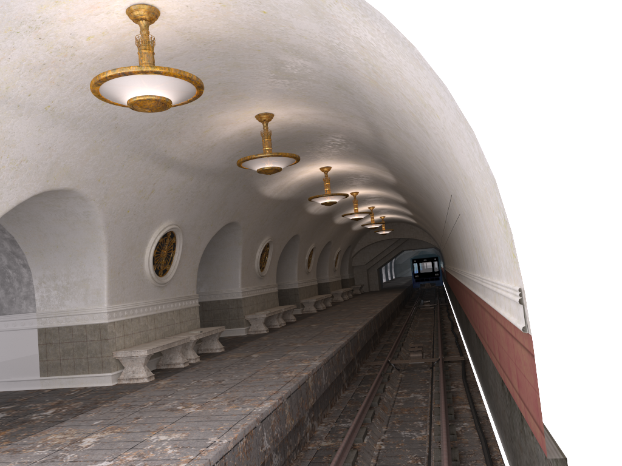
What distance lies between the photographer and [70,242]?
27.6ft

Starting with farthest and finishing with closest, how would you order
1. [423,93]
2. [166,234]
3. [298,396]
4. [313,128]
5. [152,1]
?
1. [166,234]
2. [313,128]
3. [298,396]
4. [152,1]
5. [423,93]

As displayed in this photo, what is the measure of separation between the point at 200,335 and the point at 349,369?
3567 mm

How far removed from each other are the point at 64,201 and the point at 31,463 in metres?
3.95

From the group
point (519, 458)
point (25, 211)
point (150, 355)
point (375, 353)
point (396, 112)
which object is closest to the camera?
point (519, 458)

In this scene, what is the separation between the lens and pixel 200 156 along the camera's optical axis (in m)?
9.28

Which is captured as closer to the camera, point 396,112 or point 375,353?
point 396,112

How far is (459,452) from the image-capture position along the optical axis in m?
6.91

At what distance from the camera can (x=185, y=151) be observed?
28.8 ft

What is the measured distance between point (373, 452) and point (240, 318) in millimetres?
7309

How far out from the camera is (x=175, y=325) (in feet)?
34.8

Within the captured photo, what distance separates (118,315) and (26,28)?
511 centimetres

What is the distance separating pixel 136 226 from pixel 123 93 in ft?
15.0

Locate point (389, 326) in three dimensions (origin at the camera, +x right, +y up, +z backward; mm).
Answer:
(3207, -3801, -21960)

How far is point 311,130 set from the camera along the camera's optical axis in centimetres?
958

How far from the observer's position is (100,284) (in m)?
8.52

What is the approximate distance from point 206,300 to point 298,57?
9.82 m

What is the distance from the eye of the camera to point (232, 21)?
5.22 metres

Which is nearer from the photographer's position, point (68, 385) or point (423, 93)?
point (423, 93)

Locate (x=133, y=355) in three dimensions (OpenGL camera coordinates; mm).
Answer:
(-2775, -1911, -8412)

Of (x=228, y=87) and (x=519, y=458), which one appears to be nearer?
(x=519, y=458)

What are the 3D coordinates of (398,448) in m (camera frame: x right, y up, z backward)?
(1.25, -3.06, -7.65)

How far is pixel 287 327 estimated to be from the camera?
15237 millimetres
